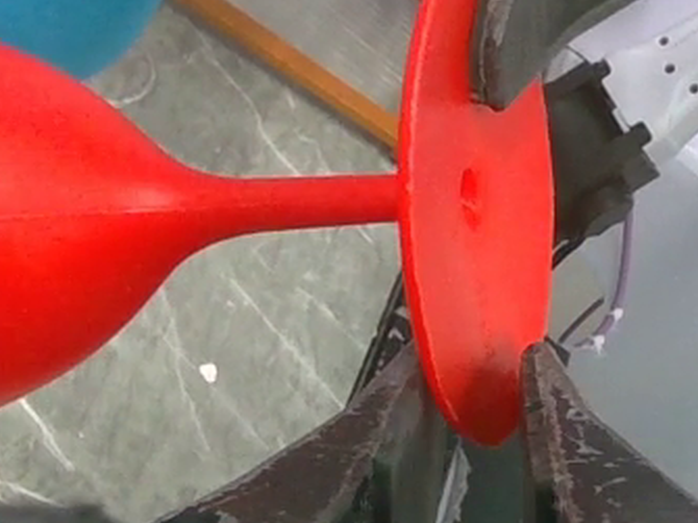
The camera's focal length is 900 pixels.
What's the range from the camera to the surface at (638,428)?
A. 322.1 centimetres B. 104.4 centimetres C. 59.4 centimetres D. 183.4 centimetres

C.

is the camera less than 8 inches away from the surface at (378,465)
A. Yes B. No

A.

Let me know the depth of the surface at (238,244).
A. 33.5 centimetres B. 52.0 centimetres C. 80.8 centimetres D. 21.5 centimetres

B.

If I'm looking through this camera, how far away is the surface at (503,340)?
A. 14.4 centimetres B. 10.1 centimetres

A.

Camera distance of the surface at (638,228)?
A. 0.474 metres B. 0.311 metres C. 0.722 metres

C.

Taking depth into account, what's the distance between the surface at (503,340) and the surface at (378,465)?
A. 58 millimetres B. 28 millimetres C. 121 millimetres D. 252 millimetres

A.

